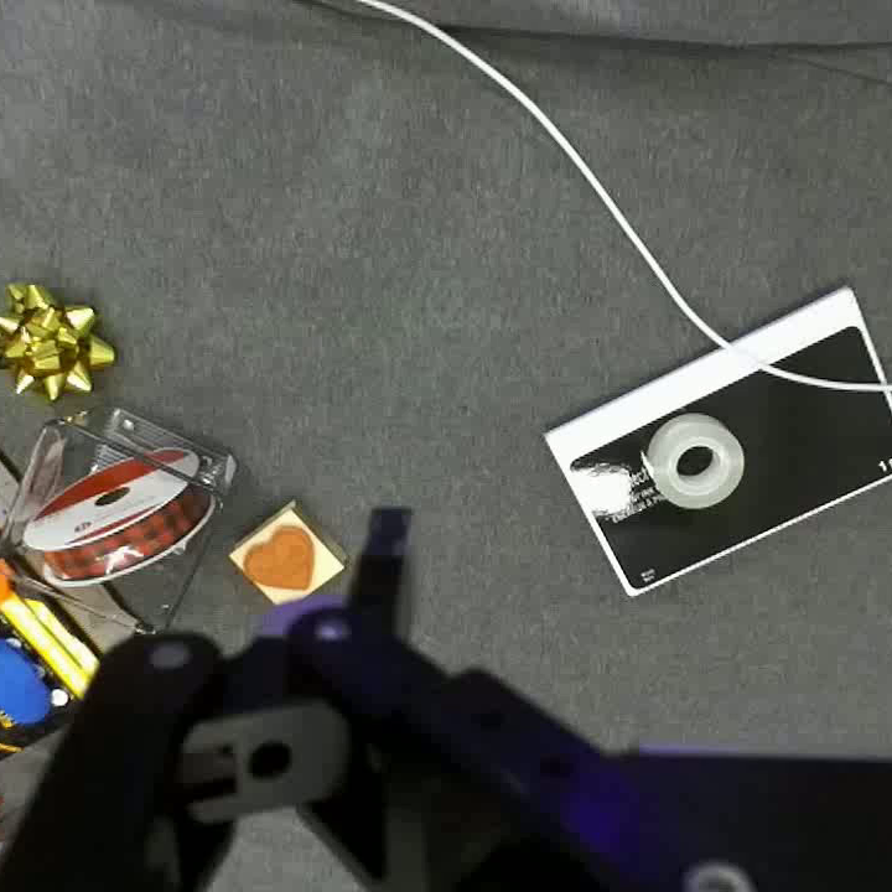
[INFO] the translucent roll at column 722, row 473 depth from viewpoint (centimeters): 53.8
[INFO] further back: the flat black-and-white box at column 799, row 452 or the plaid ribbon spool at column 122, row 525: flat black-and-white box
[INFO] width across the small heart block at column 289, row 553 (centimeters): 5.3
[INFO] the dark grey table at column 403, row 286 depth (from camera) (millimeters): 526
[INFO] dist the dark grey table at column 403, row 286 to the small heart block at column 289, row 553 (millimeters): 176
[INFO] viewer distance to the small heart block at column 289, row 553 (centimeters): 55.5
